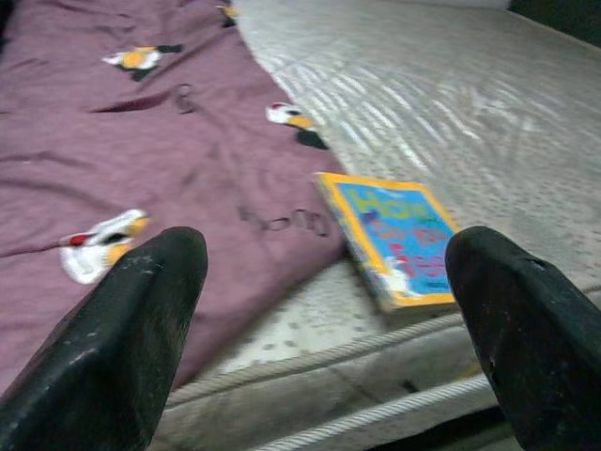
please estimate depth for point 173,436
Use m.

0.269

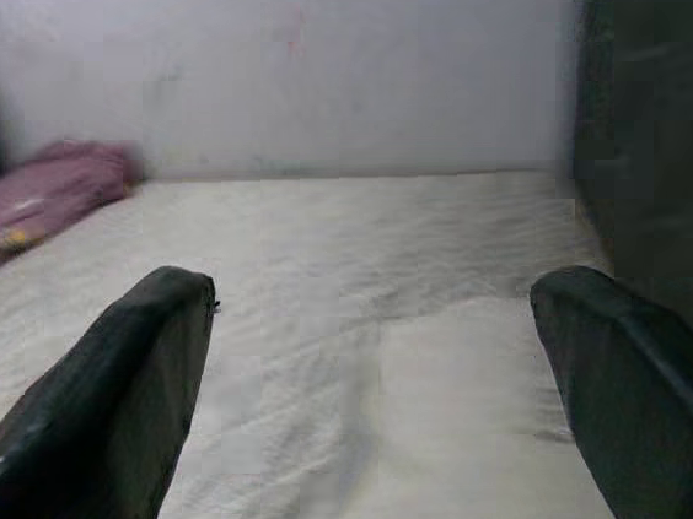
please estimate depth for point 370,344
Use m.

0.726

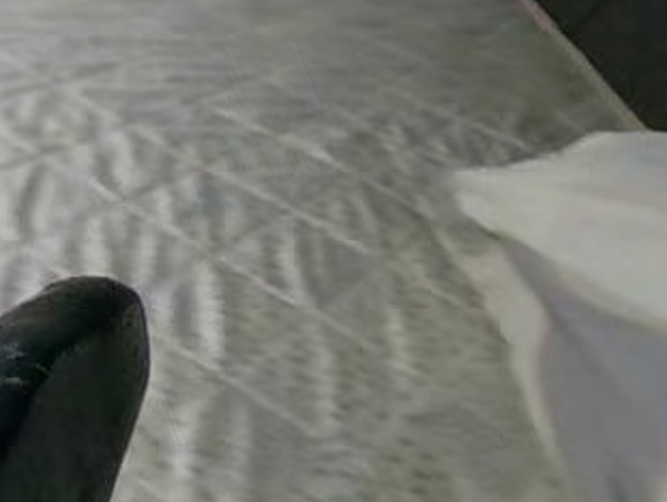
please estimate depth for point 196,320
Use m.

0.596

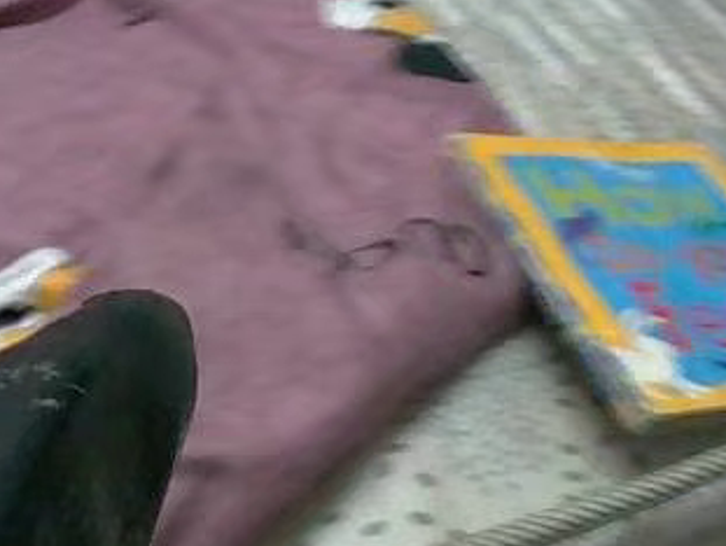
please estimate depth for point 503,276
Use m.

0.399

